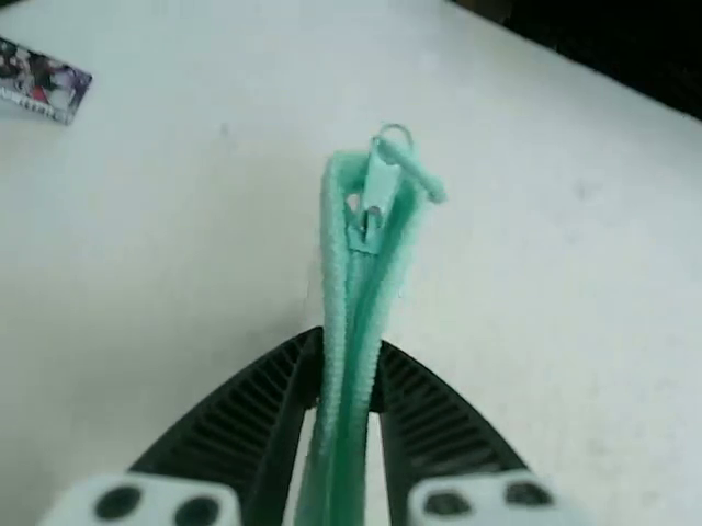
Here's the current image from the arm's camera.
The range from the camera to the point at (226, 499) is 7.2 cm.
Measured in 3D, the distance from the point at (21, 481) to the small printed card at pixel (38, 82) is 30.4 cm.
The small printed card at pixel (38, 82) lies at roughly 40.3 cm from the camera.
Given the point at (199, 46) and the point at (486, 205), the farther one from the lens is the point at (199, 46).
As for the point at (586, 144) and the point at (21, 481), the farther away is the point at (586, 144).
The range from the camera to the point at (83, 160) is 39.6 cm.
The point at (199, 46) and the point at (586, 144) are 33.0 cm apart.
